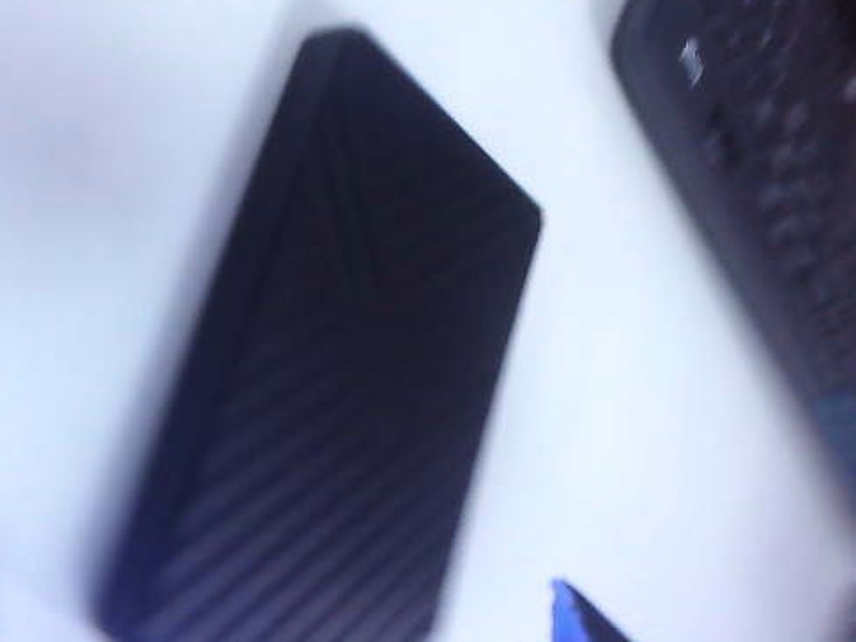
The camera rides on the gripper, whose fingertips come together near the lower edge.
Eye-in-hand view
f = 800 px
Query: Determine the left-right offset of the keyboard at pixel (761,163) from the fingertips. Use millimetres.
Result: Approximately 161 millimetres to the right.
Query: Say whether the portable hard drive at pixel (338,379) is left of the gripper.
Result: No.
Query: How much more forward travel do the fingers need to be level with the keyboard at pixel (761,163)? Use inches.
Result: It's 8.1 inches.
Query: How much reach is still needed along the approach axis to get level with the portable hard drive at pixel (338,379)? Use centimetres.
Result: Something like 6.1 centimetres.
